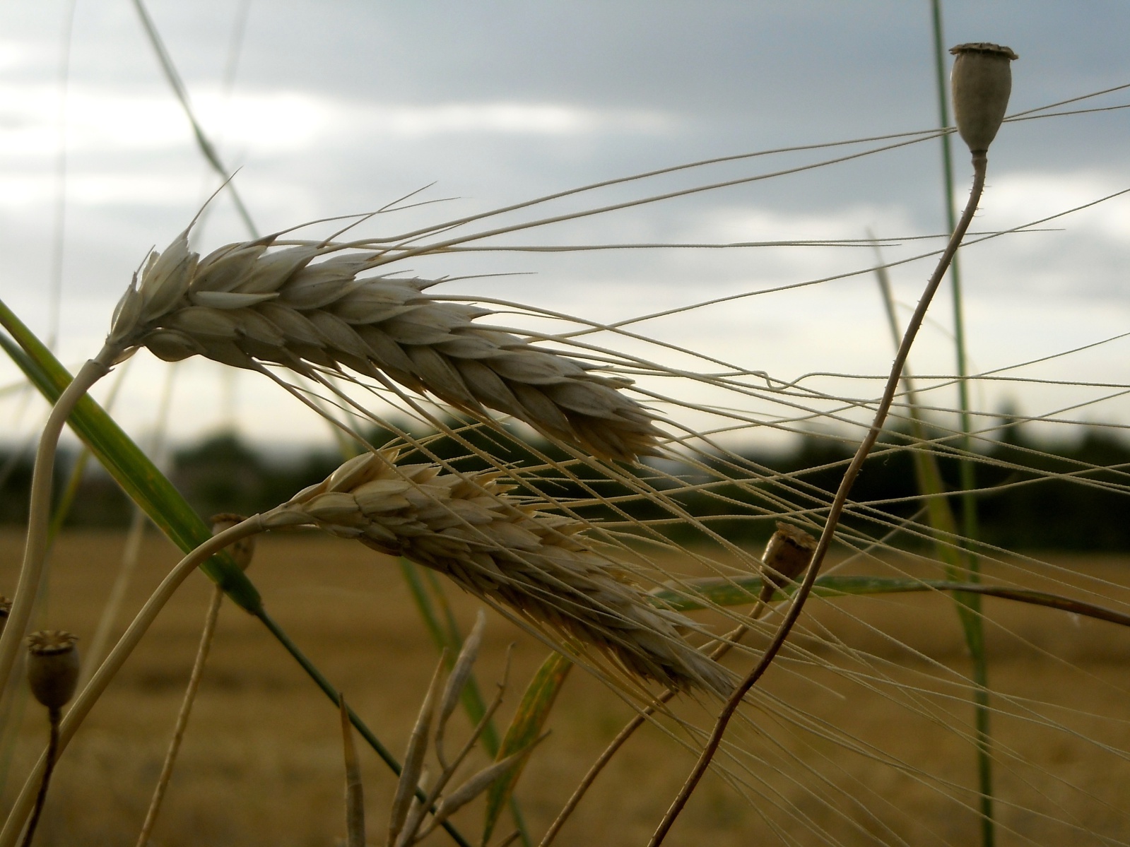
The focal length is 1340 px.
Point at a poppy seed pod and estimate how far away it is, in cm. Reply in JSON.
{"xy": [981, 90], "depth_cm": 17.7}
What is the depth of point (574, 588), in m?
0.201
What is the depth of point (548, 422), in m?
0.188
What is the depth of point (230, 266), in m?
0.195
